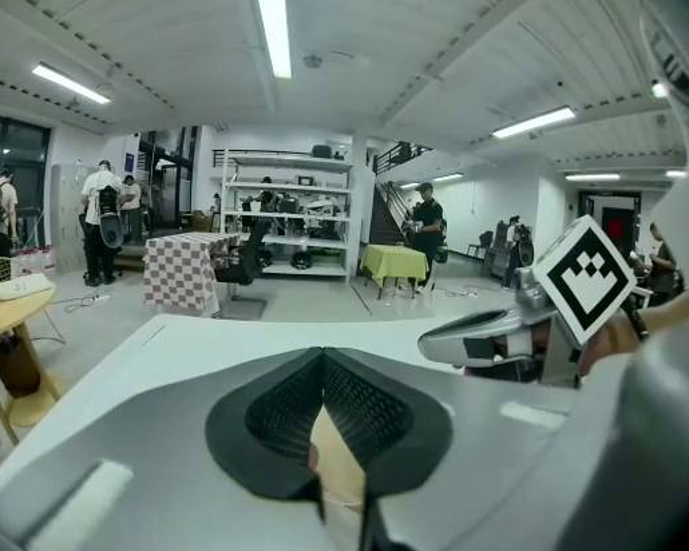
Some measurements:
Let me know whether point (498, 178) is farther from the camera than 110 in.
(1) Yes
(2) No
1
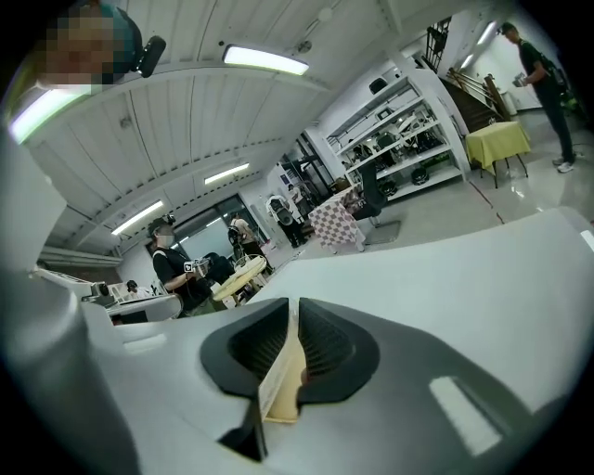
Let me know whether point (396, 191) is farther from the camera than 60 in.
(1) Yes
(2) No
1
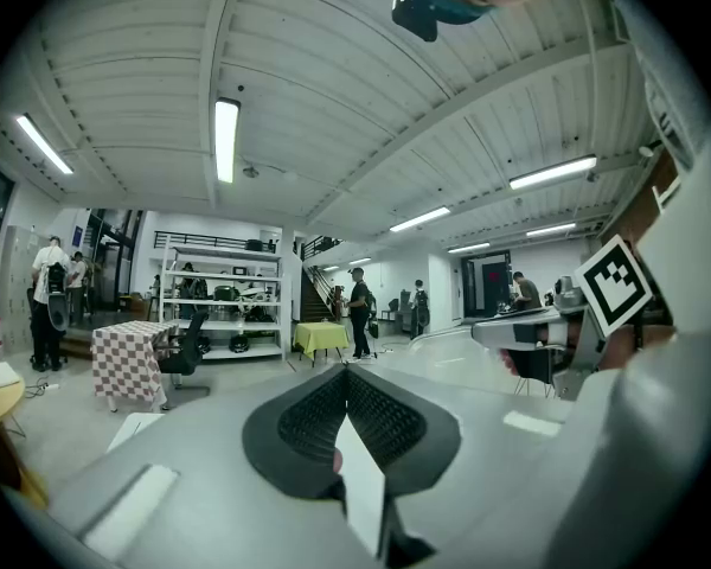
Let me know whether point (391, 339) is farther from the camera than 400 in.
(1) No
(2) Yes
1
